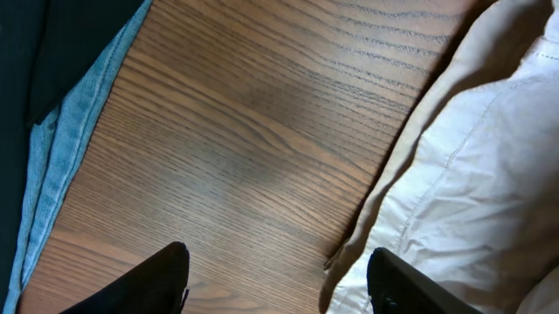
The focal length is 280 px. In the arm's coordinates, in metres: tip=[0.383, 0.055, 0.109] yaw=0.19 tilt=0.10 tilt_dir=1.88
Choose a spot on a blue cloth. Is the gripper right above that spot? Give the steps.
Blue cloth: at (58, 139)
Going straight down, the gripper lands at: (281, 147)
Gap right in the image: about -0.158 m
Gap up in the image: about 0.006 m
Image right, in the arm's axes = (cos(yaw), sin(yaw)) = (cos(0.19), sin(0.19)) = (0.982, 0.189)
Image up, in the arm's axes = (-sin(yaw), cos(yaw)) = (-0.189, 0.982)
Move = gap right * image right + gap up * image up = -0.158 * (0.982, 0.189) + 0.006 * (-0.189, 0.982) = (-0.156, -0.024) m
Target = tip + move = (0.383, 0.055) + (-0.156, -0.024) = (0.227, 0.031) m
Length of the move = sqrt((-0.156)^2 + (-0.024)^2) = 0.158 m
Lined up (within 0.02 m)? 0.158 >= 0.02, so no
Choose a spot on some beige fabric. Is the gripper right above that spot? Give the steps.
Beige fabric: at (505, 30)
Going straight down, the gripper lands at: (281, 147)
Gap right in the image: about 0.136 m
Gap up in the image: about 0.079 m
Image right, in the arm's axes = (cos(yaw), sin(yaw)) = (cos(0.19), sin(0.19)) = (0.982, 0.189)
Image up, in the arm's axes = (-sin(yaw), cos(yaw)) = (-0.189, 0.982)
Move = gap right * image right + gap up * image up = 0.136 * (0.982, 0.189) + 0.079 * (-0.189, 0.982) = (0.119, 0.103) m
Target = tip + move = (0.383, 0.055) + (0.119, 0.103) = (0.502, 0.158) m
Length of the move = sqrt(0.119^2 + 0.103^2) = 0.157 m
Lined up (within 0.02 m)? 0.157 >= 0.02, so no
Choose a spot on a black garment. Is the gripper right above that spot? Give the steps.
Black garment: at (57, 31)
Going straight down, the gripper lands at: (281, 147)
Gap right in the image: about -0.132 m
Gap up in the image: about 0.075 m
Image right, in the arm's axes = (cos(yaw), sin(yaw)) = (cos(0.19), sin(0.19)) = (0.982, 0.189)
Image up, in the arm's axes = (-sin(yaw), cos(yaw)) = (-0.189, 0.982)
Move = gap right * image right + gap up * image up = -0.132 * (0.982, 0.189) + 0.075 * (-0.189, 0.982) = (-0.144, 0.049) m
Target = tip + move = (0.383, 0.055) + (-0.144, 0.049) = (0.239, 0.104) m
Length of the move = sqrt((-0.144)^2 + 0.049^2) = 0.152 m
Lined up (within 0.02 m)? 0.152 >= 0.02, so no
